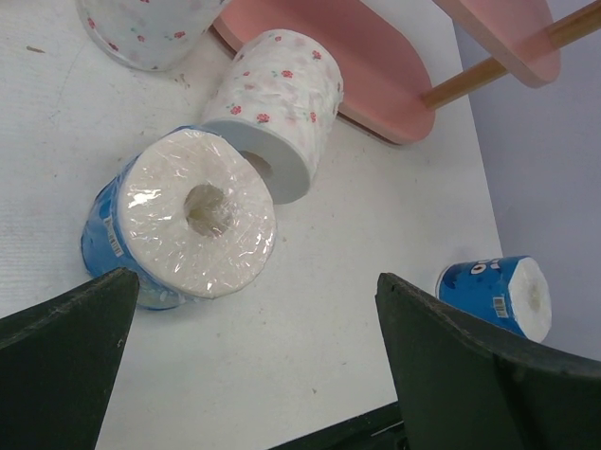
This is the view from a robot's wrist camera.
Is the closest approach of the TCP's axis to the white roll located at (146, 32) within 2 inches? No.
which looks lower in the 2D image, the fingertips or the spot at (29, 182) The fingertips.
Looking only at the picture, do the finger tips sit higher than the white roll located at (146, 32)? No.
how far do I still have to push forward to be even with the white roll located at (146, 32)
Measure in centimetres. ~24.7 centimetres.
